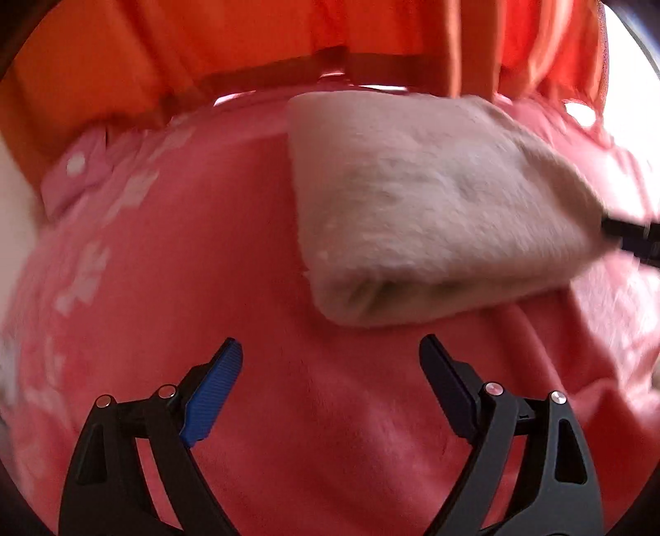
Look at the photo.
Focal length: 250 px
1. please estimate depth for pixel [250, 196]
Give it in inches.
Roughly 8.9 inches from the viewpoint.
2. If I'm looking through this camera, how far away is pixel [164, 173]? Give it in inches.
Close to 10.9 inches.
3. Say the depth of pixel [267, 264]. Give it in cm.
That's 17.9 centimeters.
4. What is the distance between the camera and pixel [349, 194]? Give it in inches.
Roughly 4.5 inches.
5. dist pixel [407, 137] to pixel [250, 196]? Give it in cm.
15.3 centimeters or so.
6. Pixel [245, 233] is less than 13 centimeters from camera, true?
Nope
